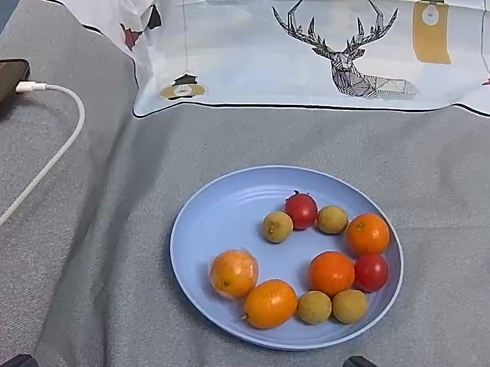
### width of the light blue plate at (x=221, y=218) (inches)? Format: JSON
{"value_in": 8}

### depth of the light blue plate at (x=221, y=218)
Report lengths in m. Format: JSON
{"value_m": 0.42}

